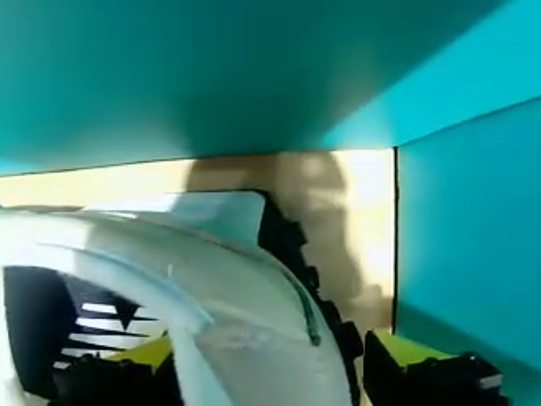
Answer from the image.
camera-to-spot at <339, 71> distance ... 6.1 centimeters
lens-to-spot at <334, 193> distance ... 14.8 centimeters
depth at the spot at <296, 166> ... 14.6 centimeters
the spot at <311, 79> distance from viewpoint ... 6.5 centimeters
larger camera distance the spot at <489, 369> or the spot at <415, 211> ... the spot at <415, 211>
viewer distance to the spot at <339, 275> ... 15.1 centimeters
